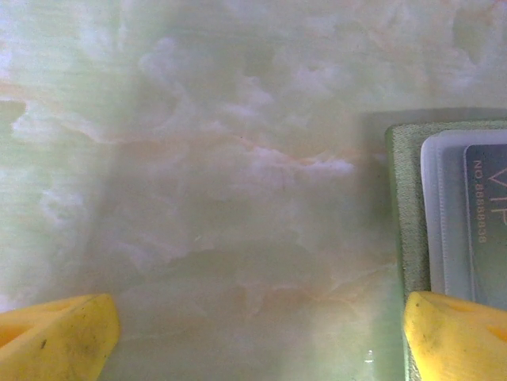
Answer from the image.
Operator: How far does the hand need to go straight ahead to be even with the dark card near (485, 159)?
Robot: 0.021 metres
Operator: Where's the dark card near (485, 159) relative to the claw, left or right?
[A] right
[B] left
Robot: A
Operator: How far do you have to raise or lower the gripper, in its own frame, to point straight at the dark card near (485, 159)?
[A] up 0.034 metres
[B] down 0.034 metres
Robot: A
